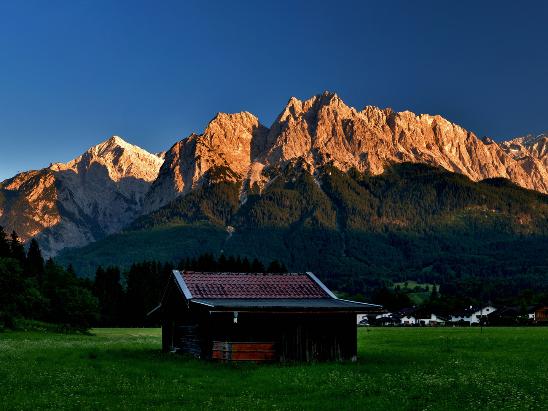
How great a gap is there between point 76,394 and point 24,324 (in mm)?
54470

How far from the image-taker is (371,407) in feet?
58.1

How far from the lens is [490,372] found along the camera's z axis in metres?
25.9

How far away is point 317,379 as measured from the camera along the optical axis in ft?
75.8

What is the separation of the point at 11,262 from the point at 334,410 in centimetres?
7200

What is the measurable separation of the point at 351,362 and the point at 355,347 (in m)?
1.21

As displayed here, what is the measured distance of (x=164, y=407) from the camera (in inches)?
666

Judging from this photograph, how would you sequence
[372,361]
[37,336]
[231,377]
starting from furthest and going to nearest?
1. [37,336]
2. [372,361]
3. [231,377]

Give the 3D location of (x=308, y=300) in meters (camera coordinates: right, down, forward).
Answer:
(2.02, 5.61, 34.11)

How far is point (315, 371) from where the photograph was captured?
84.1ft

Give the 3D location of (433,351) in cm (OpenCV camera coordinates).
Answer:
(1098, 1011, 4011)

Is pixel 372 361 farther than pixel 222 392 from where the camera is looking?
Yes

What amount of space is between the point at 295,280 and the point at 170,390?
17.5 metres

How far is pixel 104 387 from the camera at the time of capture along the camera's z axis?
20.5m

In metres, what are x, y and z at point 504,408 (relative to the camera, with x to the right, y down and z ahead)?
(6.87, 6.07, 17.44)

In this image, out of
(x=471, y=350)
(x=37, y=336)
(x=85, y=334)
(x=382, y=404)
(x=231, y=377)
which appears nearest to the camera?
(x=382, y=404)

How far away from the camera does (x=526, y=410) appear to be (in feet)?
55.9

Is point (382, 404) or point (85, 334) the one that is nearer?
point (382, 404)

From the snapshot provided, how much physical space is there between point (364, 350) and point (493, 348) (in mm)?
9955

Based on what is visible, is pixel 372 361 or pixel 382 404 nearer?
pixel 382 404

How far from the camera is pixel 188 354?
112 feet

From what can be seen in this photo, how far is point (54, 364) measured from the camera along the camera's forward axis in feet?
91.3

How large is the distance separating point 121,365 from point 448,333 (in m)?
53.5
